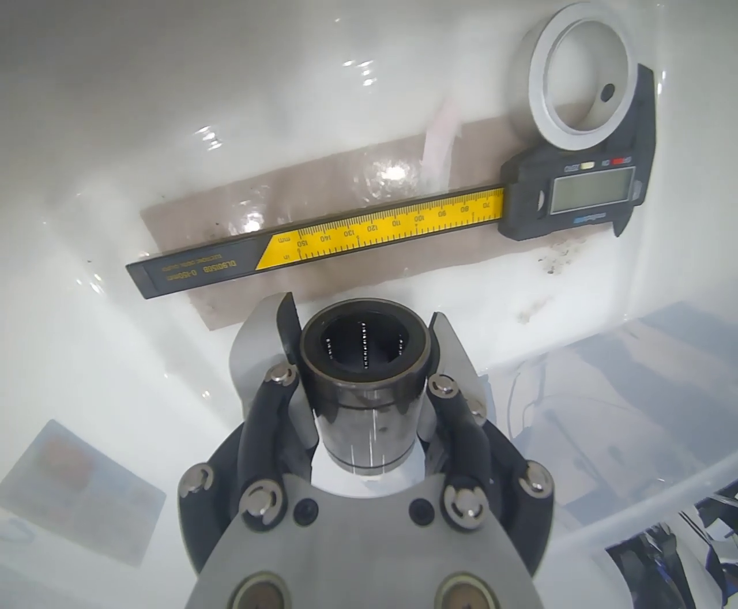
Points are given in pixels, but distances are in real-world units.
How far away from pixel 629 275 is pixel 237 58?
224 mm

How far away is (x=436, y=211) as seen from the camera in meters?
0.114

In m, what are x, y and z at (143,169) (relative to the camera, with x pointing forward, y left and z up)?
(0.099, 0.083, 0.055)

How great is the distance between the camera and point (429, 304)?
14.6 centimetres

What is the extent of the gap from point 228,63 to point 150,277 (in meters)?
0.085

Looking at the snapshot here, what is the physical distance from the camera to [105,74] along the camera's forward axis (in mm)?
83

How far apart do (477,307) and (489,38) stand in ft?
0.377

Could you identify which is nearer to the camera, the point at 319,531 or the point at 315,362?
the point at 319,531

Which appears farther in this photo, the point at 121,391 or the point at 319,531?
the point at 121,391

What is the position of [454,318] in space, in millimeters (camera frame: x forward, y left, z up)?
(153, -51, -2)

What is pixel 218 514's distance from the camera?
0.214 feet

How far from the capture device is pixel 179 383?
14.7 cm

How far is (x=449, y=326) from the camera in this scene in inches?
4.78

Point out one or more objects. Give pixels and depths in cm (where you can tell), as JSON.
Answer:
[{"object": "silver metal ring", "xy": [582, 86]}, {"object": "dark steel linear bearing", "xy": [366, 381], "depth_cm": 9.3}]

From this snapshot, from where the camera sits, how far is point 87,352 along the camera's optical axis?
0.131m

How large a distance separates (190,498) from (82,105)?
13.3 centimetres

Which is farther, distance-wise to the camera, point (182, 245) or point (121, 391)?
point (121, 391)

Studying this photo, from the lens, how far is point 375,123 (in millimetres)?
104
